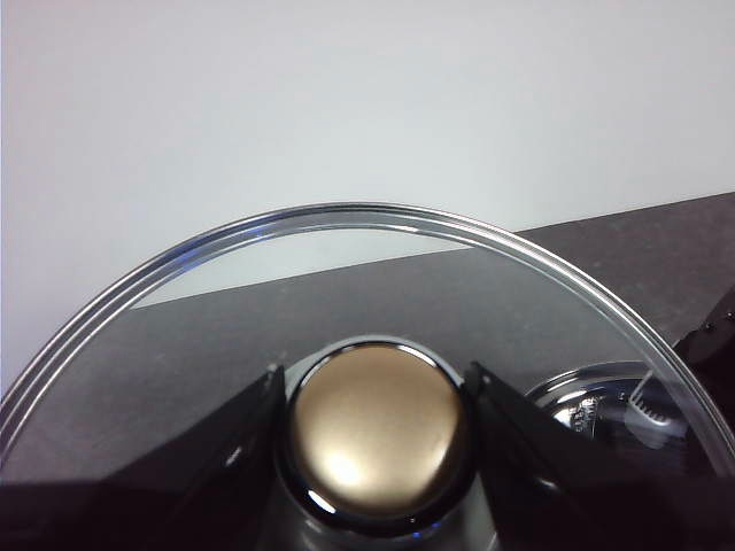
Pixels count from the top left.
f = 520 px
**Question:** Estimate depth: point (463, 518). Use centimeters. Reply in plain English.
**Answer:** From the lens, point (463, 518) is about 11.1 cm away.

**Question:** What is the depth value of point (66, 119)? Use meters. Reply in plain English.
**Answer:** The estimated depth of point (66, 119) from the camera is 0.717 m.

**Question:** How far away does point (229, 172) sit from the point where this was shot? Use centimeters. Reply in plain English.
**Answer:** Point (229, 172) has a depth from the camera of 77.3 cm.

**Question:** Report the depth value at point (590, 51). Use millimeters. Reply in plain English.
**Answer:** Point (590, 51) has a depth from the camera of 727 mm.

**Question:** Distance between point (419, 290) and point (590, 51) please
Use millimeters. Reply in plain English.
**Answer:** The 3D distance between point (419, 290) and point (590, 51) comes to 413 mm.

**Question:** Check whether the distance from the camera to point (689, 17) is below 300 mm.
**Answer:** No

